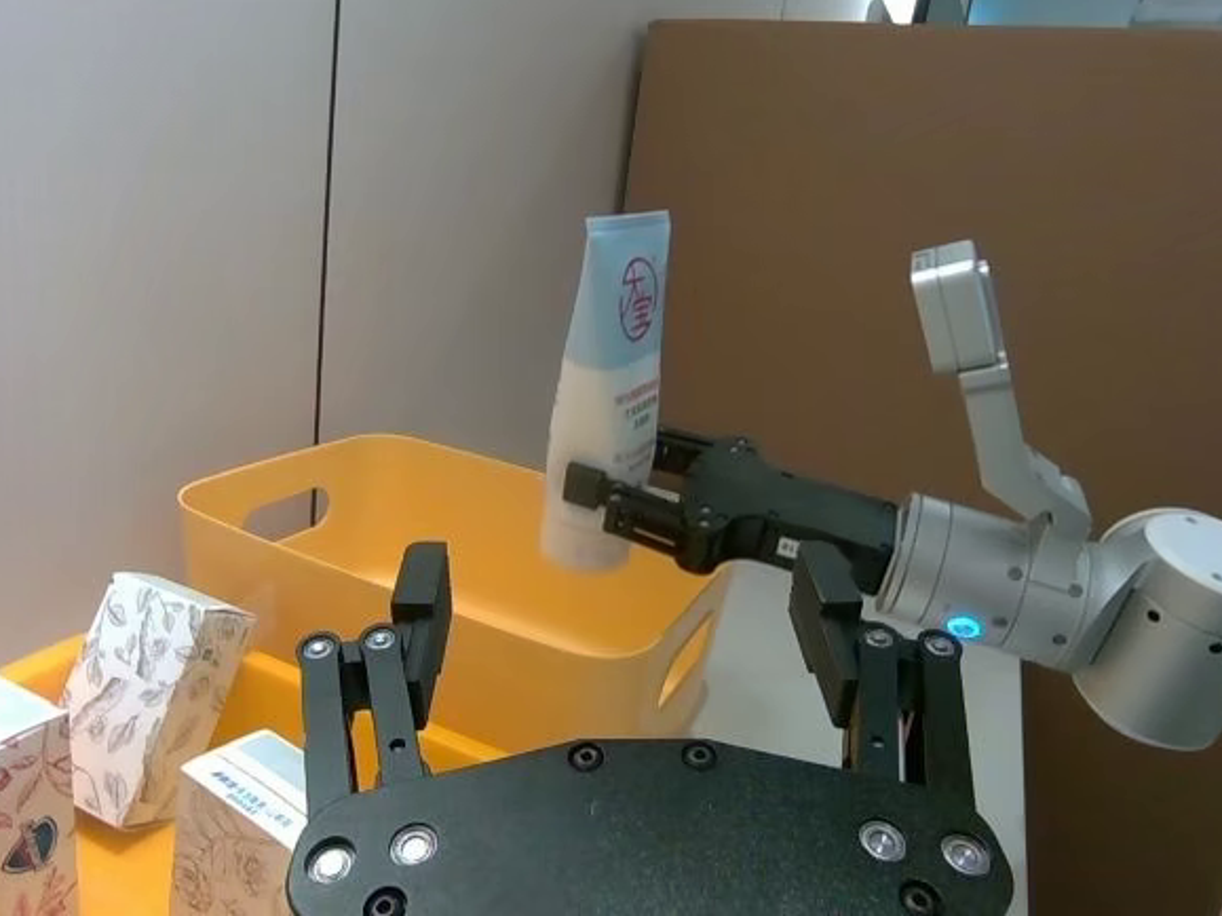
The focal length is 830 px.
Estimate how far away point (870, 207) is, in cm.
82.2
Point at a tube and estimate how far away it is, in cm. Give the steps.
Pixel: (604, 418)
Edge pixels: (588, 568), (627, 215)
Span in the image = √((627 − 588)² + (568 − 215)²) = 355 px
Actual span ≈ 16.7 cm
Distance = focal length × actual span / span in the image = 830 × 16.7 / 355 = 39.0 cm
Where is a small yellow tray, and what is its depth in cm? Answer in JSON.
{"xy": [121, 864], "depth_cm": 35.7}
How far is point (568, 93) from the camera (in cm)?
80.7
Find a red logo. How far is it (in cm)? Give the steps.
Pixel: (636, 281)
Edge pixels: (634, 341), (644, 261)
Span in the image = √((644 − 634)² + (341 − 261)²) = 81 px
Actual span ≈ 3.5 cm
Distance = focal length × actual span / span in the image = 830 × 3.5 / 81 = 35.9 cm
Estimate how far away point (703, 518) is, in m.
0.359
